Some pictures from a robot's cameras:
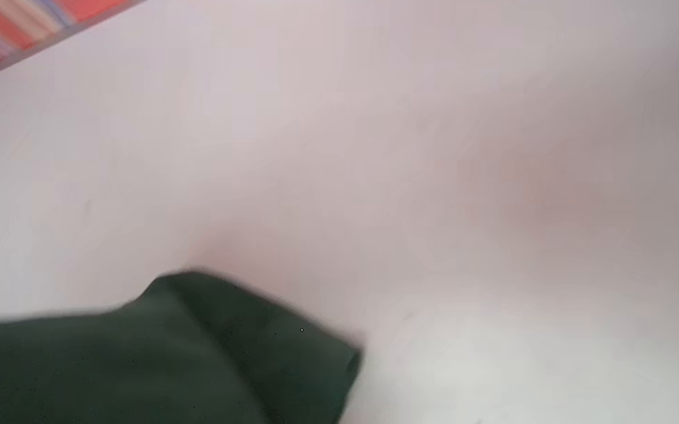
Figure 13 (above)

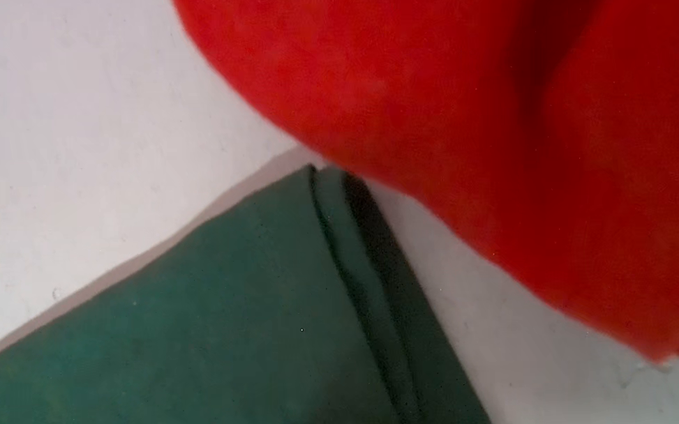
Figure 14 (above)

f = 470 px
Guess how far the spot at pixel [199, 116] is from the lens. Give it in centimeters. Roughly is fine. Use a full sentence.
The estimated depth of the spot at pixel [199, 116] from the camera is 15 cm.
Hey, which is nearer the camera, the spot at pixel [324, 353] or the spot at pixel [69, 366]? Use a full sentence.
Of the spot at pixel [324, 353] and the spot at pixel [69, 366], the lower depth value goes to the spot at pixel [324, 353].
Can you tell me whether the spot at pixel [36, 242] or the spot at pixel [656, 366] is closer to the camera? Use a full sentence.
Of the two, the spot at pixel [36, 242] and the spot at pixel [656, 366], the one nearest the camera is the spot at pixel [656, 366].
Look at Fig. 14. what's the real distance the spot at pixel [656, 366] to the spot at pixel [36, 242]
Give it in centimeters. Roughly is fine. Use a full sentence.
Taking depth into account, the spot at pixel [656, 366] and the spot at pixel [36, 242] are 19 cm apart.
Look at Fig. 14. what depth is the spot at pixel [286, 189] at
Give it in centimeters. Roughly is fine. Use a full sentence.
Seen from the camera, the spot at pixel [286, 189] lies at a depth of 13 cm.
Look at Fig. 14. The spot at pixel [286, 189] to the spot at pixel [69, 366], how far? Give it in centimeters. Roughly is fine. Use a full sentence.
A straight line from the spot at pixel [286, 189] to the spot at pixel [69, 366] would be 9 cm long.
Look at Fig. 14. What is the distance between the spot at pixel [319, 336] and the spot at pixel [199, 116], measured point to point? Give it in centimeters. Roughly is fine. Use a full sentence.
As the crow flies, the spot at pixel [319, 336] to the spot at pixel [199, 116] is 7 cm.
